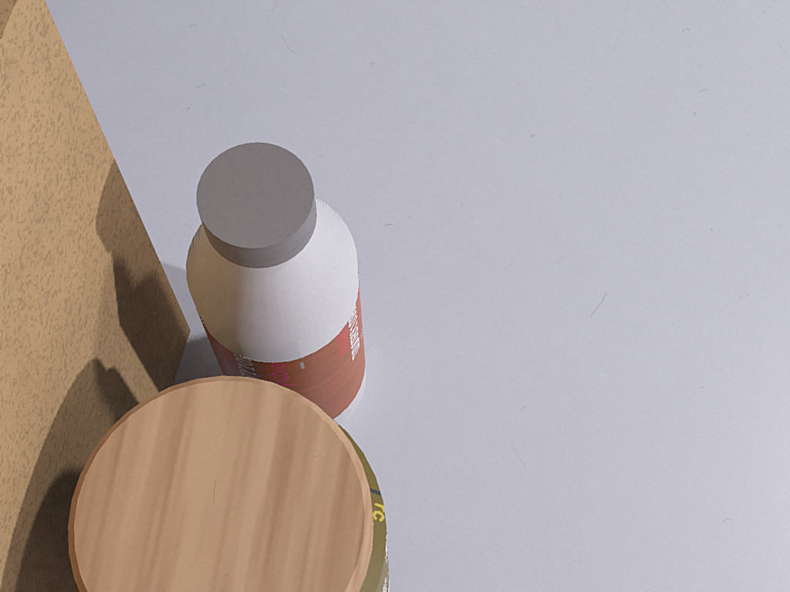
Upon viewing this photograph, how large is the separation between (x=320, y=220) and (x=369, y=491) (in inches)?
2.93

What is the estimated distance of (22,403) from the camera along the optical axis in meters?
0.32

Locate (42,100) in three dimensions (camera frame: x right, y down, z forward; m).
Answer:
(-0.079, -0.044, 0.289)

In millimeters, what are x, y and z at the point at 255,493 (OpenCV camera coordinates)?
(-36, 50, 327)

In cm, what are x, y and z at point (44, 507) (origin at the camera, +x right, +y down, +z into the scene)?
(-9.7, 5.8, 35.3)

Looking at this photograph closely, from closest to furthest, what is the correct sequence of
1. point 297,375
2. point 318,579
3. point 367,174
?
point 318,579, point 297,375, point 367,174

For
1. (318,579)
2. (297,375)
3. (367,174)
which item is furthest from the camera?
(367,174)

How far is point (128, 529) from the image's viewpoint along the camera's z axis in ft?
1.06

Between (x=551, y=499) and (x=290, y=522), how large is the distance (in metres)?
0.15

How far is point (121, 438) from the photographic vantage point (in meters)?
0.33

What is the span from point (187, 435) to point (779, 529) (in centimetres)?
22.2

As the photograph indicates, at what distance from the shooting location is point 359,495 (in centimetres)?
32.7

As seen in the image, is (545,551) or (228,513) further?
(545,551)

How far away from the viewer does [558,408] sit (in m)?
0.46

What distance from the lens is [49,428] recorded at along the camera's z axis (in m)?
0.34

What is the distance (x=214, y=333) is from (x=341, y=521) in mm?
75

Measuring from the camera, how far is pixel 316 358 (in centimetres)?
38.0

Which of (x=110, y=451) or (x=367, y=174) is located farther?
(x=367, y=174)

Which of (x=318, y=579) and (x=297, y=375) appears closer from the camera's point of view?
(x=318, y=579)

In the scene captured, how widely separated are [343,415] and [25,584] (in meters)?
0.13

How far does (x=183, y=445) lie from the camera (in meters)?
0.33

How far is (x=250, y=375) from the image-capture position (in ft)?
1.27

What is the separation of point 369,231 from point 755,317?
0.482 ft
